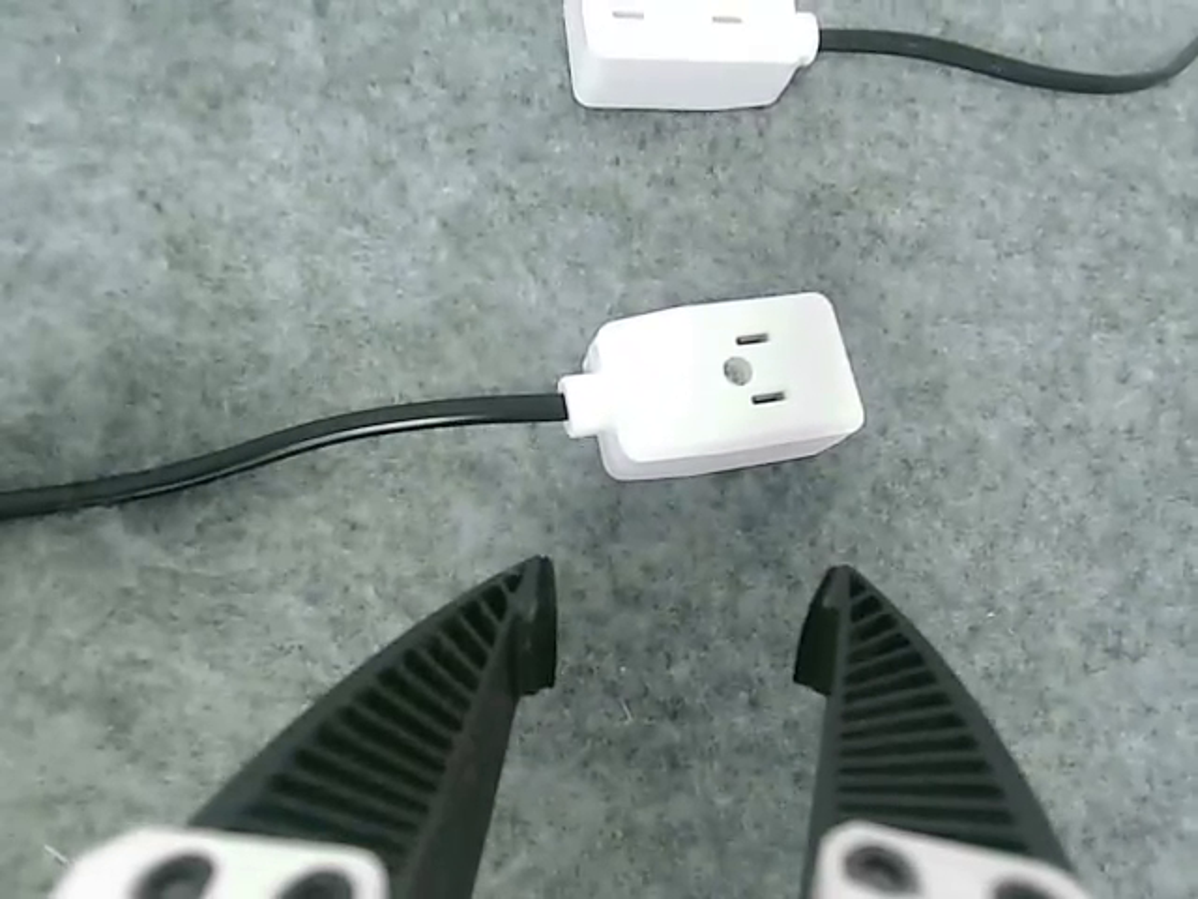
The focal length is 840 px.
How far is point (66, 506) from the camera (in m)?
0.149
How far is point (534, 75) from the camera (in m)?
0.194
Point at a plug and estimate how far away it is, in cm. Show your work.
Pixel: (684, 392)
Edges: (567, 411), (849, 364)
Span in the image = sqrt((849 - 567)^2 + (411 - 364)^2) = 286 px
Actual span: about 5.6 cm
Distance = focal length * actual span / span in the image = 840 * 5.6 / 286 = 16.4 cm
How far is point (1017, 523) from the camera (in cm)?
18.7
